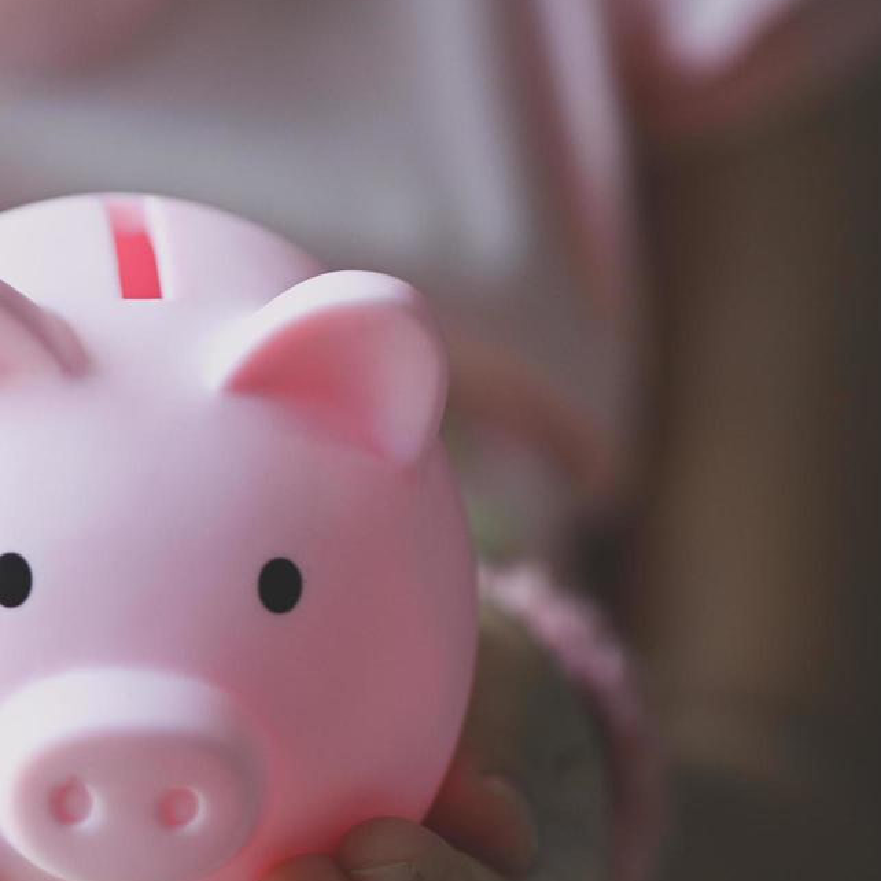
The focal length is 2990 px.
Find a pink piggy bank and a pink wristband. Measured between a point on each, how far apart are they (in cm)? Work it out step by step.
Pink piggy bank: at (131, 559), depth ~ 37.4 cm
Pink wristband: at (605, 700), depth ~ 47.3 cm
Gap in the image plane ~ 8.1 cm
Depth gap = 47.3 - 37.4 = 9.9 cm
Total distance = sqrt(gap in the image plane**2 + depth gap**2) = sqrt(8.1**2 + 9.9**2) = 12.8 cm
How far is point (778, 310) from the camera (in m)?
0.617
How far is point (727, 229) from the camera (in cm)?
61.9
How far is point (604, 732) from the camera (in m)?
0.473
